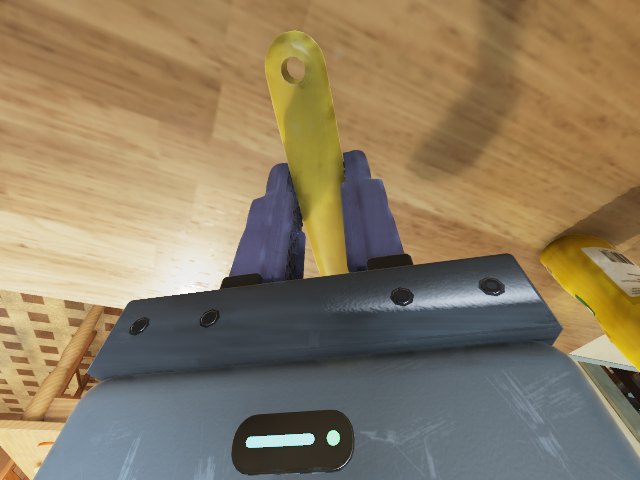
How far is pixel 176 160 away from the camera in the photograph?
229mm

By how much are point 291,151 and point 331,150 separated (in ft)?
0.06

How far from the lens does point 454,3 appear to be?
17.7 centimetres

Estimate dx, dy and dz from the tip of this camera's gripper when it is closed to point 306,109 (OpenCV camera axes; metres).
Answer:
(-0.006, -0.021, -0.036)

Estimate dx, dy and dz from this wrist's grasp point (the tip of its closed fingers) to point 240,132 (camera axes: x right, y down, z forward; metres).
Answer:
(-0.060, -0.050, 0.068)

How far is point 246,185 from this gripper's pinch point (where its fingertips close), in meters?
0.12

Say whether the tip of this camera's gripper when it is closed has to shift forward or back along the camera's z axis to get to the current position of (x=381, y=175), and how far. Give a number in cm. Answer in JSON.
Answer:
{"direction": "forward", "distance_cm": 10.1}

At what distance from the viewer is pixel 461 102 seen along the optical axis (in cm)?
21.5

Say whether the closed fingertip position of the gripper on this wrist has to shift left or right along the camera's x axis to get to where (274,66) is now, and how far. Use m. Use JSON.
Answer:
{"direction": "left", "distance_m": 0.018}

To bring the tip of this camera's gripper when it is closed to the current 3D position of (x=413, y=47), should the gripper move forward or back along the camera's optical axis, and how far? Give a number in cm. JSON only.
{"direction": "forward", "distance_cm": 4.0}

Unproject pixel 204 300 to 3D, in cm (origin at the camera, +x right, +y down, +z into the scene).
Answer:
(-2.8, 1.5, 7.1)

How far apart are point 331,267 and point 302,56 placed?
0.321 feet

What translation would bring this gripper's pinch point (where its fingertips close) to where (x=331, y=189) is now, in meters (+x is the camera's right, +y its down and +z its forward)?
(0.004, 0.007, -0.016)

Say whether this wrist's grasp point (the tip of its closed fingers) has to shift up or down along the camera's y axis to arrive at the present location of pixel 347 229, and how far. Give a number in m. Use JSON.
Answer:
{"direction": "down", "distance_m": 0.027}

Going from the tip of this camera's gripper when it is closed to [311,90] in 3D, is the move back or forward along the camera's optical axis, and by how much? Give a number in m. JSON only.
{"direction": "back", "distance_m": 0.040}

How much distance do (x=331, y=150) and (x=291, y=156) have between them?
0.02 m

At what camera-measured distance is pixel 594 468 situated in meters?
0.04

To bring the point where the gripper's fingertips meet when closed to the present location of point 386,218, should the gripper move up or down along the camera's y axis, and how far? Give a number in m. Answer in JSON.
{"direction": "down", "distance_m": 0.023}

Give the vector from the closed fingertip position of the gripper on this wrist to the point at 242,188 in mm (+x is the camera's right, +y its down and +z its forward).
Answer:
(-67, -14, 99)

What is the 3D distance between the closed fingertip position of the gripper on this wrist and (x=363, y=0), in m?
0.12
